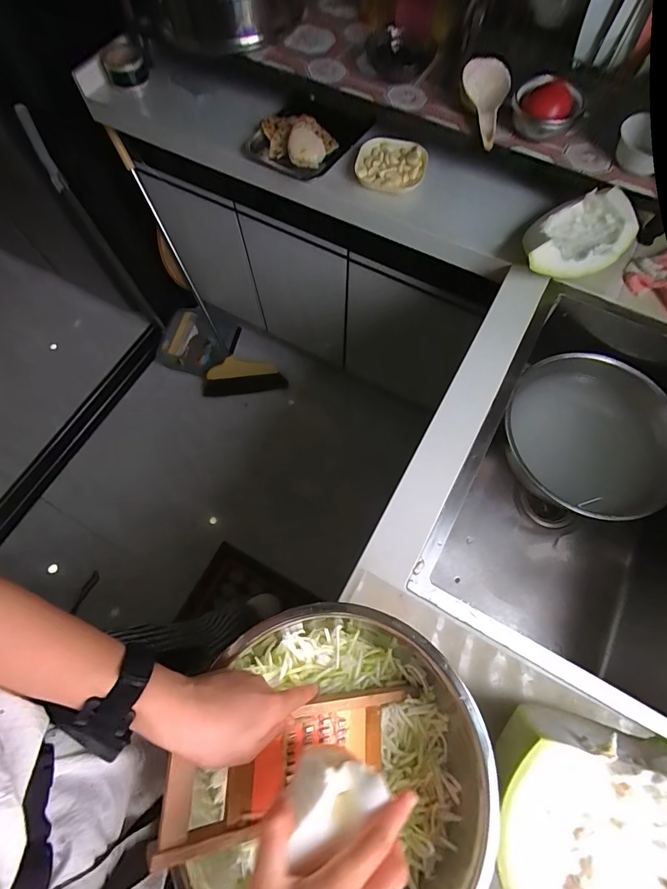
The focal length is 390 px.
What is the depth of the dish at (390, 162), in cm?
78.8
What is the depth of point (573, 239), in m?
0.64
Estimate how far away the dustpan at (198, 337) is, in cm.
153.9
